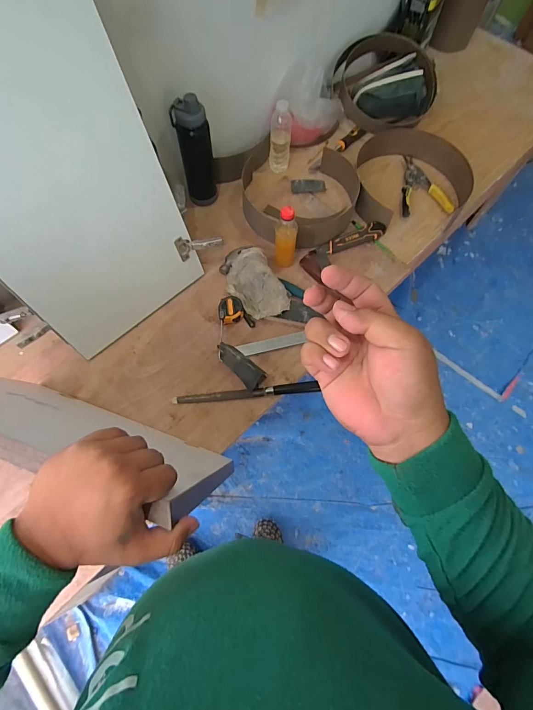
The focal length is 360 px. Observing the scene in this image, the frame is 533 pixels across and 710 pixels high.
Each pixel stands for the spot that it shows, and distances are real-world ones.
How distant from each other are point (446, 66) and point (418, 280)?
2.582 ft

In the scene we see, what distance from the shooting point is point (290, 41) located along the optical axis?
895mm

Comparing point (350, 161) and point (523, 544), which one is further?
point (350, 161)

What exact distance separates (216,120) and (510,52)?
1187 mm

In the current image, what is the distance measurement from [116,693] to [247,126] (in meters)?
1.15

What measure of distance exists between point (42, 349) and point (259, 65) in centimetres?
87.4

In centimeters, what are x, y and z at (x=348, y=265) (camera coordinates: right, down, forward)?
(21.3, -23.2, 91.6)

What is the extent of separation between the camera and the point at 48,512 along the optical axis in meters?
0.28

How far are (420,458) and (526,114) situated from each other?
1.48 meters

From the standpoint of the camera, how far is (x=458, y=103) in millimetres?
1187

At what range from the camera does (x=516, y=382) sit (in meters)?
1.46

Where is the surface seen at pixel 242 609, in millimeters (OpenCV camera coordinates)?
(-18, 192, 267)

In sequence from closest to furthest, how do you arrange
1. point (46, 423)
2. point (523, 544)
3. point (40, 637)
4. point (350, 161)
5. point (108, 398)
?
point (523, 544), point (46, 423), point (108, 398), point (350, 161), point (40, 637)

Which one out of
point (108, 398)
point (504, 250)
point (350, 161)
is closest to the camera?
point (108, 398)

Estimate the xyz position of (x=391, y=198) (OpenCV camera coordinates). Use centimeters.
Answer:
(35.5, -44.3, 100.7)

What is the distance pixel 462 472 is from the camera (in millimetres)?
255

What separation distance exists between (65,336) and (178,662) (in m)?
0.67

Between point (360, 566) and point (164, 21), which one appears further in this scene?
point (360, 566)

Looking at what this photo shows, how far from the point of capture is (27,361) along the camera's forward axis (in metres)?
0.80

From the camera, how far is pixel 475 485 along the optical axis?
0.840 ft

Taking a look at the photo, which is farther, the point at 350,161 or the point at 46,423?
the point at 350,161

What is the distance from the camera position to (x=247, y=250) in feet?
2.89

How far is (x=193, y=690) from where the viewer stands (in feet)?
0.70
